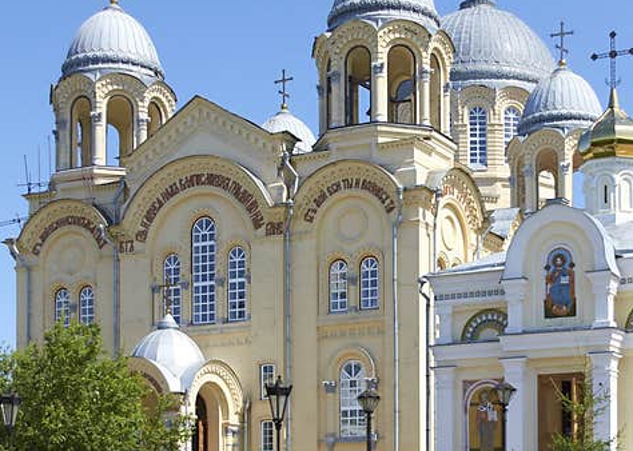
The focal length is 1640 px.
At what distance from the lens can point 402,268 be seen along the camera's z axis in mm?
38876

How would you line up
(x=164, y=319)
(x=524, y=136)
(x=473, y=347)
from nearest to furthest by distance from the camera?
1. (x=473, y=347)
2. (x=164, y=319)
3. (x=524, y=136)

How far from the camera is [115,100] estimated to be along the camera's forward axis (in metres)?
46.3

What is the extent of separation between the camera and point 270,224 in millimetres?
41035

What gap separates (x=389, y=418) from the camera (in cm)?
3820

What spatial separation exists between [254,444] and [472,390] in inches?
295

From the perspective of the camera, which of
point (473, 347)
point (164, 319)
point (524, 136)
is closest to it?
point (473, 347)

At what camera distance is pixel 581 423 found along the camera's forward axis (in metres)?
23.4

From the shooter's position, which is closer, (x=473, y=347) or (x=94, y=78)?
(x=473, y=347)

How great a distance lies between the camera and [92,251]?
145 feet

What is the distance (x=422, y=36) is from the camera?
40.3 m

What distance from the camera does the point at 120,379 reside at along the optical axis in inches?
1211

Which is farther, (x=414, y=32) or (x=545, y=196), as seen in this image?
(x=545, y=196)

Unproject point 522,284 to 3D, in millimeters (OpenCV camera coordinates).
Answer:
(4283, 1233, 33860)

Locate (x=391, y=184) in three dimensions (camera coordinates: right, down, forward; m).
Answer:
(1.80, -0.97, 39.10)

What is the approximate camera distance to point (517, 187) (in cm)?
4823

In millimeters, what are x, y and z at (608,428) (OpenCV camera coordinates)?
(5839, 4078, 32540)

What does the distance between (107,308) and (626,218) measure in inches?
575

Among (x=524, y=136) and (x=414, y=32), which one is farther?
(x=524, y=136)

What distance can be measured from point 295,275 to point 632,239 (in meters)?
9.55

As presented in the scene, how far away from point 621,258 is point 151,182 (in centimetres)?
1436

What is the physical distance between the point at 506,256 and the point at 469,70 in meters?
16.7

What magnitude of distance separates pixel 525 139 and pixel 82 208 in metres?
13.1
